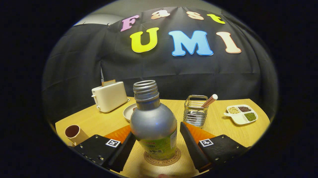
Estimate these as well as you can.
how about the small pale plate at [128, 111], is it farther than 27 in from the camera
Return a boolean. false
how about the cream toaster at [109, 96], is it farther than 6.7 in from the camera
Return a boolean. true
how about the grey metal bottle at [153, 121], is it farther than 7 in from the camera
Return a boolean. false
